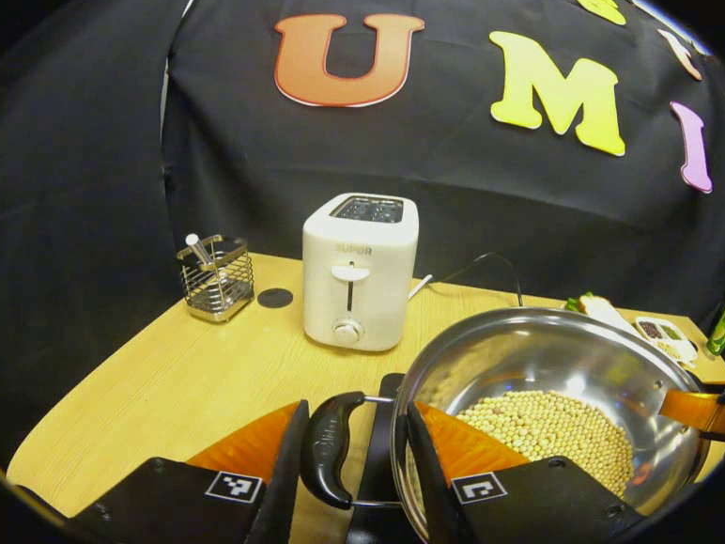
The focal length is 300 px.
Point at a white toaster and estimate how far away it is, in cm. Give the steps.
Pixel: (362, 229)
Endpoints: (304, 265), (411, 277)
Size in pixels = √((411 - 304)² + (277 - 265)²) = 108 px
Real size ≈ 10.6 cm
Depth = focal length · real size / size in pixels = 300 · 10.6 / 108 = 29.4 cm
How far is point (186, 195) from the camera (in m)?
0.57
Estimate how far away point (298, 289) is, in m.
0.45
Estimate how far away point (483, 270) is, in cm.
60.1
